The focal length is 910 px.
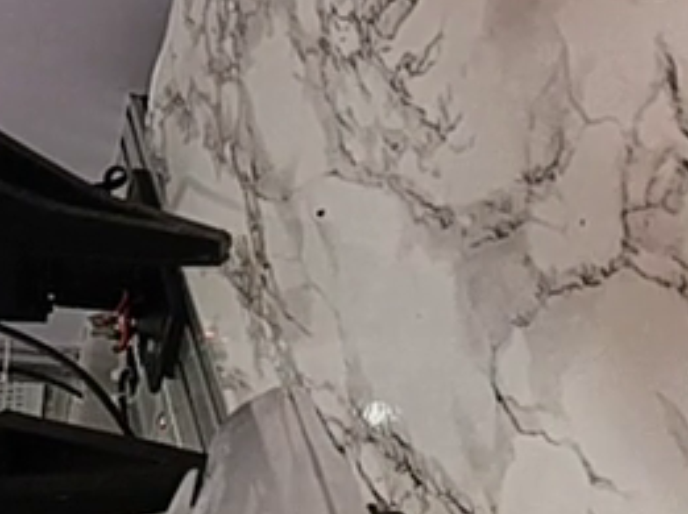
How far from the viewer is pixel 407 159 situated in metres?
0.300

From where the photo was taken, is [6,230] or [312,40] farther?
[312,40]

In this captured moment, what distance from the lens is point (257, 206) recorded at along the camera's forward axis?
17.15 inches

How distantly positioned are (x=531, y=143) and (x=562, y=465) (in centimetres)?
8.3

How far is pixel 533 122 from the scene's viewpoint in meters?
0.235

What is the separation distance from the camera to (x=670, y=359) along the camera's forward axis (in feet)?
0.602

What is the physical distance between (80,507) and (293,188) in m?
0.237

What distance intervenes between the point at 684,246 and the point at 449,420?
10.2cm

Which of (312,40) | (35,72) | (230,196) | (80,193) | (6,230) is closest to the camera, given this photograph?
(6,230)

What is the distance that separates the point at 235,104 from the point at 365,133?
0.168 m

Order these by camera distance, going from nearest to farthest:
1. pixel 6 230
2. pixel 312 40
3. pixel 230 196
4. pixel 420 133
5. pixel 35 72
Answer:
pixel 6 230
pixel 420 133
pixel 312 40
pixel 230 196
pixel 35 72

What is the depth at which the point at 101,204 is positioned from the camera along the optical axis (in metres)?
0.185

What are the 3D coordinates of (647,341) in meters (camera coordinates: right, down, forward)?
(0.066, 0.020, 0.190)

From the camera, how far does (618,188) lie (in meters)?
0.203

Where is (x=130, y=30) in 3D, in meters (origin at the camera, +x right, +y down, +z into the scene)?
(-0.181, -0.191, 0.738)

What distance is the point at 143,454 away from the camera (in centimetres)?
18.9

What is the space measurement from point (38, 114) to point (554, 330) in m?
0.650

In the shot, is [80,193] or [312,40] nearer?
[80,193]

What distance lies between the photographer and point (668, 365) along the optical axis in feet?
0.602

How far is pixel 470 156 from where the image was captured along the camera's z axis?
262 mm

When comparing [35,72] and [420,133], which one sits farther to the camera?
[35,72]

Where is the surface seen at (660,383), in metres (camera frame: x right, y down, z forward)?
(0.067, 0.028, 0.186)

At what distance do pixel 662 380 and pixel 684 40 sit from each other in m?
0.072
